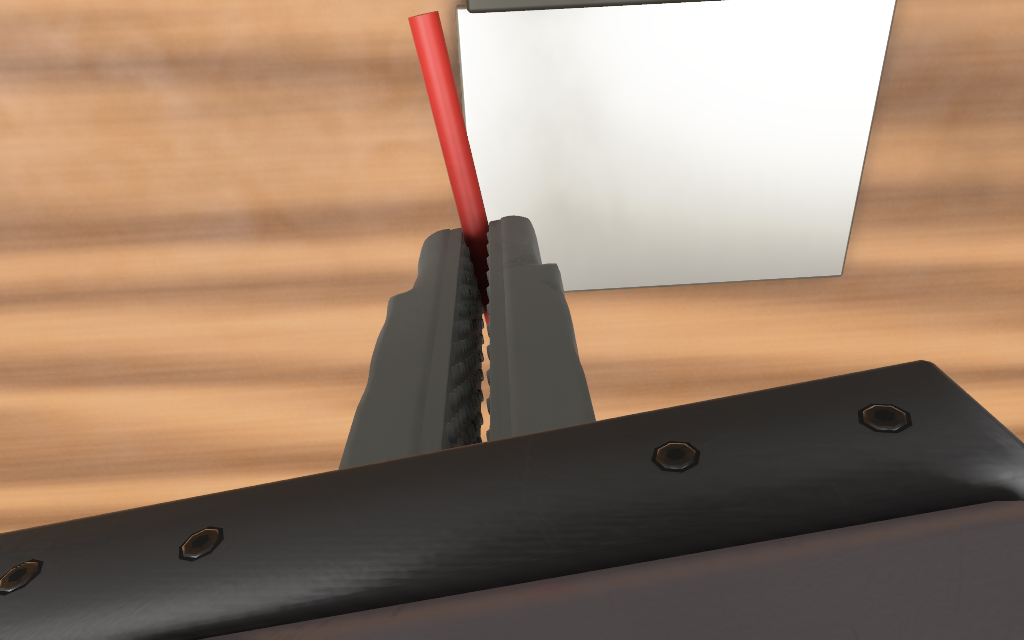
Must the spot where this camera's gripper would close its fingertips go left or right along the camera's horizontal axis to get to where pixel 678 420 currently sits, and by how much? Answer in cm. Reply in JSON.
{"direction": "right", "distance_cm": 2.5}

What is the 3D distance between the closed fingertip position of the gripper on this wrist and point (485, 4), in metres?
0.13

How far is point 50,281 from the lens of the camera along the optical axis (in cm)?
32.5

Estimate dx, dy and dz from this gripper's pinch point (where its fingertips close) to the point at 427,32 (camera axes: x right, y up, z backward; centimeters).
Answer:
(-1.2, 4.9, 3.3)

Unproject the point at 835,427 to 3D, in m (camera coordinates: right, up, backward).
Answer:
(0.032, -0.011, -0.067)

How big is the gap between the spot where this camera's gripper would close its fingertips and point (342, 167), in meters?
0.15

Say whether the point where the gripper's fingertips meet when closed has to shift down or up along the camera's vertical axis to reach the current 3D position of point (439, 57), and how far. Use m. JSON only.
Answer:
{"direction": "up", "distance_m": 0.044}

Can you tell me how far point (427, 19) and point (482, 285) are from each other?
66 mm

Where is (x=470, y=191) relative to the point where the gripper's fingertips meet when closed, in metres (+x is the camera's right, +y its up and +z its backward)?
(-0.003, 0.017, 0.016)

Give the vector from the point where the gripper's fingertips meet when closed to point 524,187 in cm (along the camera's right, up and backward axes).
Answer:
(1.3, 4.4, -12.0)

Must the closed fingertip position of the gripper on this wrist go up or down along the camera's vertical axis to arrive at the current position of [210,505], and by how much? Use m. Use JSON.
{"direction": "down", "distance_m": 0.036}

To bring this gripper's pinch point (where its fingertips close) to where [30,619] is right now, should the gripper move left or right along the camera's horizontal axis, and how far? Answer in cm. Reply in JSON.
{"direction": "left", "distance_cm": 4.0}

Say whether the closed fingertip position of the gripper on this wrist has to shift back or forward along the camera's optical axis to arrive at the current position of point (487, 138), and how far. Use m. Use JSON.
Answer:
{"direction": "forward", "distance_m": 0.109}

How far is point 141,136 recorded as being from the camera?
0.971ft

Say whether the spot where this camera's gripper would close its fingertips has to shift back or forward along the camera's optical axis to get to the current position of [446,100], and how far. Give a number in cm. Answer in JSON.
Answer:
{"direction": "back", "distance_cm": 2.7}

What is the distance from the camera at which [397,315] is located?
138 millimetres

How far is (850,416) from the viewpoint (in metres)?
0.07

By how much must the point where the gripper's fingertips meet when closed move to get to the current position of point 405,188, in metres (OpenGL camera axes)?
(-0.042, 0.045, -0.126)
